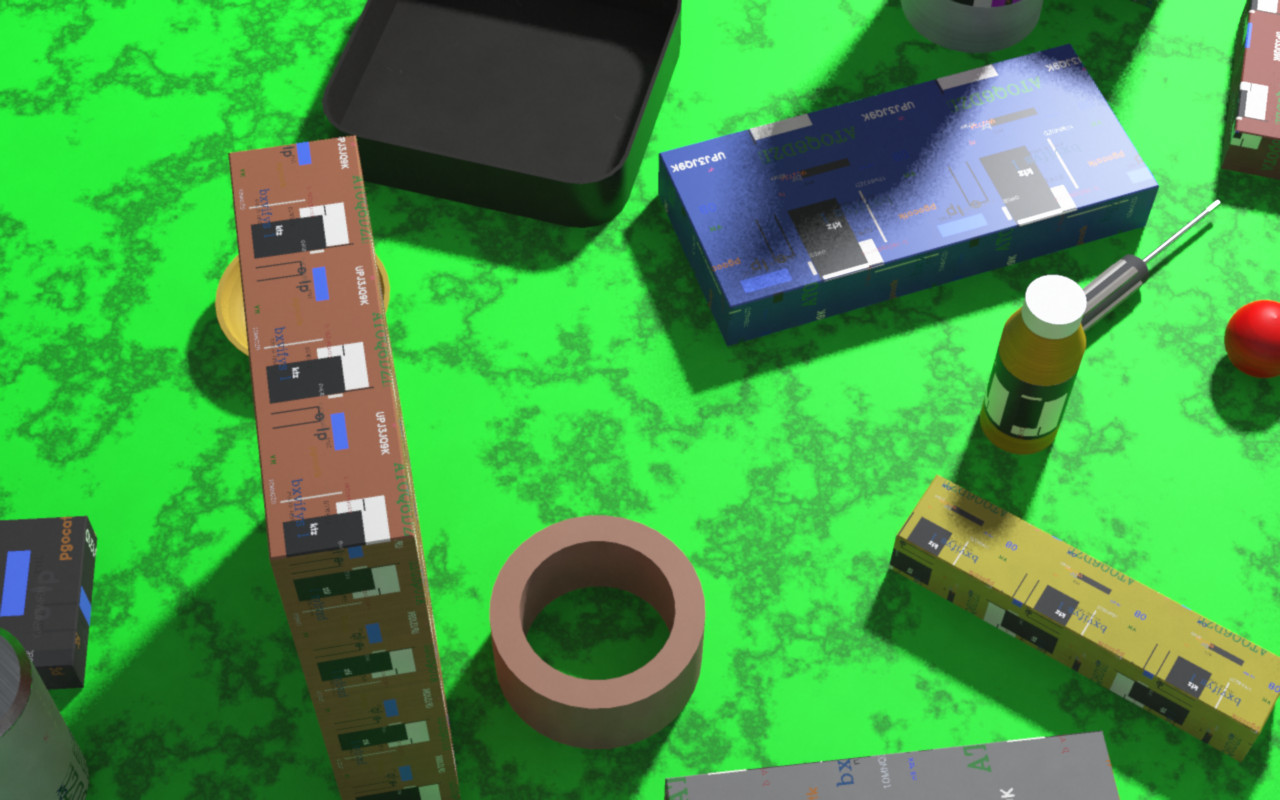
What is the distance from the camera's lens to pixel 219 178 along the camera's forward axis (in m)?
1.201

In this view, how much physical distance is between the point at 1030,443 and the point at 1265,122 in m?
0.257

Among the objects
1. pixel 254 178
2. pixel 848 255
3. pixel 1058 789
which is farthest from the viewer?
pixel 848 255

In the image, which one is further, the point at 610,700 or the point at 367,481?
the point at 610,700

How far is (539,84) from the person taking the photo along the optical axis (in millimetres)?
1239

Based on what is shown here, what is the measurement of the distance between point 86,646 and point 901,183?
508 millimetres

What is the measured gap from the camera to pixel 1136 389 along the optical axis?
3.689 ft

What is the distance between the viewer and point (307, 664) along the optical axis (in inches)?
32.98

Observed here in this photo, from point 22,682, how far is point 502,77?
0.509 meters

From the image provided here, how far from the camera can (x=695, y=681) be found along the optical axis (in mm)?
1016

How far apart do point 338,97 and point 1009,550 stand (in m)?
0.478

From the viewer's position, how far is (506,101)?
48.48 inches

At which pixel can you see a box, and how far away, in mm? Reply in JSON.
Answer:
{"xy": [902, 192], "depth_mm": 1150}

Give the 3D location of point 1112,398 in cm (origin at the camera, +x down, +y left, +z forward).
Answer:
(-0.1, -25.9, 112.1)

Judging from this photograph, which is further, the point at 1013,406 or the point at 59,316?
the point at 59,316

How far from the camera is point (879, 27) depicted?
1.271 metres

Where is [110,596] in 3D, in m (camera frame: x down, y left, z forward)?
(0.101, 0.272, 1.050)

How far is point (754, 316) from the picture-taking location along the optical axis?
112.2 cm
